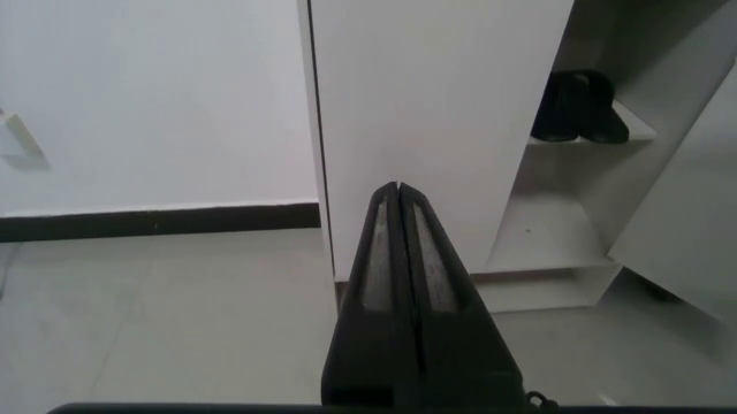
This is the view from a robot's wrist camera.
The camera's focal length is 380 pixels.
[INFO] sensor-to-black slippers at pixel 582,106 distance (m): 0.532
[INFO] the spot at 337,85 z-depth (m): 0.352
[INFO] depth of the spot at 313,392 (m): 0.581
